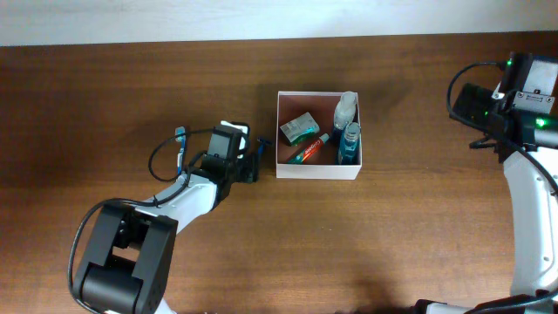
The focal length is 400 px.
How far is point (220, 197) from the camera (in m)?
0.685
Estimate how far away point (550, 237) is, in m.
0.425
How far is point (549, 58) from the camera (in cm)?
51.6
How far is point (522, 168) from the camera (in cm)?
47.3
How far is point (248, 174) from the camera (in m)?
0.849
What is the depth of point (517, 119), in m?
0.495
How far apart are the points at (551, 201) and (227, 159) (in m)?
0.488
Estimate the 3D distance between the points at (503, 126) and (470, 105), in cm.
17.8
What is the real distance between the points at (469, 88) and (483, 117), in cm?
6.5
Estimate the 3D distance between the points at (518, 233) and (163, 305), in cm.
48.8
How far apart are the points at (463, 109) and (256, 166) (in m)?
0.419
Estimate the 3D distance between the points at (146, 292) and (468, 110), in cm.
56.7
